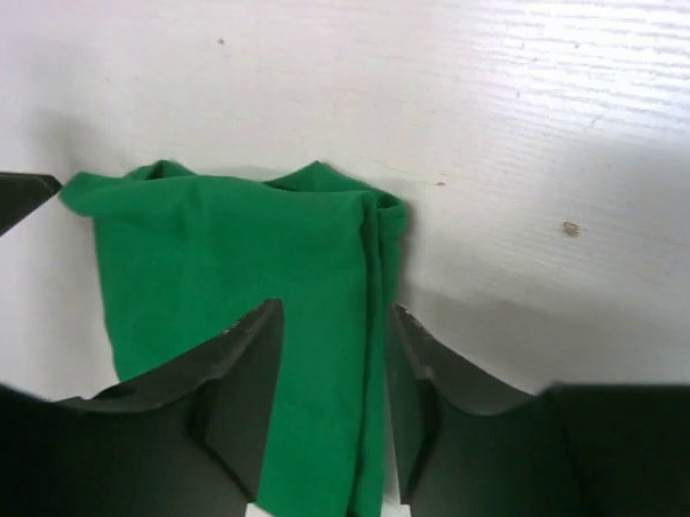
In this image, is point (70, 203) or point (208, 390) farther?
point (70, 203)

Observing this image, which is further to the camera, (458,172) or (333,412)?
(333,412)

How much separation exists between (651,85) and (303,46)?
150 mm

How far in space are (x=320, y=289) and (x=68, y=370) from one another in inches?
16.77

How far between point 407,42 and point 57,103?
332mm

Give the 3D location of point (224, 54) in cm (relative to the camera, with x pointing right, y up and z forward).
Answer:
(-6.8, 11.5, 25.3)

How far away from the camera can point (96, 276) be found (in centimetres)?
40.6

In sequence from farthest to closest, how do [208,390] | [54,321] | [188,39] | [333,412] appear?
[54,321] > [188,39] > [333,412] > [208,390]

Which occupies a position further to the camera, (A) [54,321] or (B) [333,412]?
(A) [54,321]

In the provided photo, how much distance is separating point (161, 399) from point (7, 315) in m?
0.667

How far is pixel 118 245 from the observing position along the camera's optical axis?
31.3cm

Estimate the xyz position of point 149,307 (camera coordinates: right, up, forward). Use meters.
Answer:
(-0.136, -0.034, 0.313)

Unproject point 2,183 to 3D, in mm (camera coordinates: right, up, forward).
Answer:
(-224, 49, 293)

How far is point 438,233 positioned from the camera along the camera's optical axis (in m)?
0.200

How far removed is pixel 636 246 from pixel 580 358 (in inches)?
1.94

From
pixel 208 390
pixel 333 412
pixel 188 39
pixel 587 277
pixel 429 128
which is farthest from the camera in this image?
pixel 188 39

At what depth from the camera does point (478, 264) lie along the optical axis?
0.631 ft

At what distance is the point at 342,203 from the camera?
7.67 inches

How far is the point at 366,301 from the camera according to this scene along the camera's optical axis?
206 mm

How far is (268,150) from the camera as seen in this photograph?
24.9 cm

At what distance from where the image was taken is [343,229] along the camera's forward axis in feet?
0.639

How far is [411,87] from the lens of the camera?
0.192 metres

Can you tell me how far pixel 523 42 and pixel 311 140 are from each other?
0.108 metres
